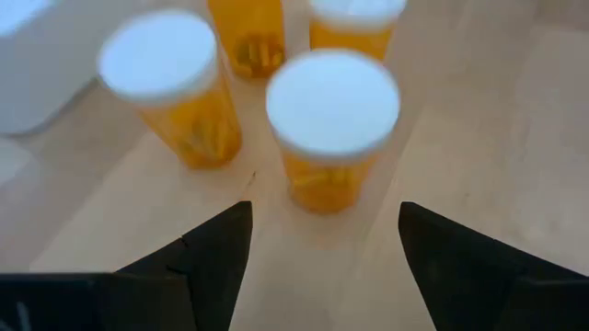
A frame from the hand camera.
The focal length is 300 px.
Is the robot's tool lined up with the whitish cap located at [361, 15], allowing 1 inch of error? (Y/N)
Answer:
N
In the end effector's frame, what is the left/right and up/down move toward the white cap located at [332, 95]?
Answer:
Right by 0.1 inches, up by 1.7 inches
How much should the claw move across and up or down to aim at the small bottle located at [160, 68]?
Answer:
Left by 2.5 inches, up by 2.1 inches
Ignoring left-right and up-down, how far ahead of the fingers along the approach axis is the whitish cap located at [361, 15]?
Answer:
1.9 inches
